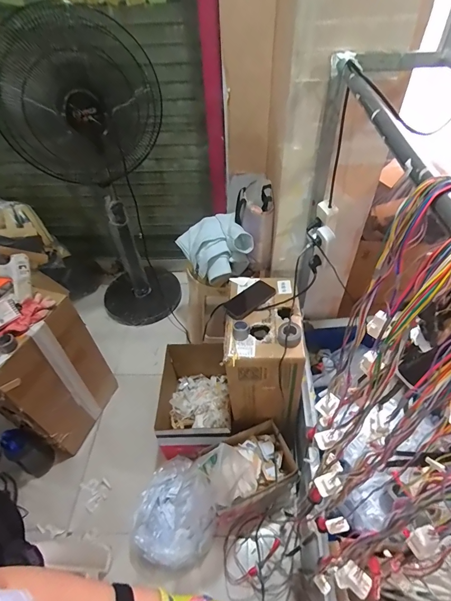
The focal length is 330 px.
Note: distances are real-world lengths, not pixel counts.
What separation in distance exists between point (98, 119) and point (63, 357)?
0.81m

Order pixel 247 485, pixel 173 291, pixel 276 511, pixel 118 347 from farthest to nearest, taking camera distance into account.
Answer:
pixel 173 291 → pixel 118 347 → pixel 276 511 → pixel 247 485

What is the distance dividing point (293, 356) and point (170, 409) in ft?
2.15

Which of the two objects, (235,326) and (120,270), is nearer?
(235,326)

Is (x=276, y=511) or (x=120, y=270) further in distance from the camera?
(x=120, y=270)

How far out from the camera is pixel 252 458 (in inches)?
40.18

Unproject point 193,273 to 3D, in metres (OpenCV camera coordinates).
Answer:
(-0.124, -0.106, 1.303)

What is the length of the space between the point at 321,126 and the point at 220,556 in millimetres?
1291

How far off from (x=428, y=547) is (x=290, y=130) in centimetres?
85.6

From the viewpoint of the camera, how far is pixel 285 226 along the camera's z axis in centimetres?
103.8

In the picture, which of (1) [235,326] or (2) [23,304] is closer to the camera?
(1) [235,326]

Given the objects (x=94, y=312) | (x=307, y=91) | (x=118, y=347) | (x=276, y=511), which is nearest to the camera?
(x=307, y=91)

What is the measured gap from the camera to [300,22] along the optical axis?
2.303 ft

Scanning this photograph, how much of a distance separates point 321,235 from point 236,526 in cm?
96.5

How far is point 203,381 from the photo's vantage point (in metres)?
1.43

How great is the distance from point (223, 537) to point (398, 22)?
57.21 inches

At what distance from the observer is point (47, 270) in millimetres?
1716

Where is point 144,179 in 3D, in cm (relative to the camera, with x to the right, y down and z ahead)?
(-44.5, -66.7, 185.2)

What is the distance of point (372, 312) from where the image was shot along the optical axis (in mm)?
422

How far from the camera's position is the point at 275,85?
1258 millimetres

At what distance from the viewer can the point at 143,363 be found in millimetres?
1546

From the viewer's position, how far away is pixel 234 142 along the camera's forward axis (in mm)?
1394

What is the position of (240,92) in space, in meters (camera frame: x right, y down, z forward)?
(0.058, -0.801, 1.287)
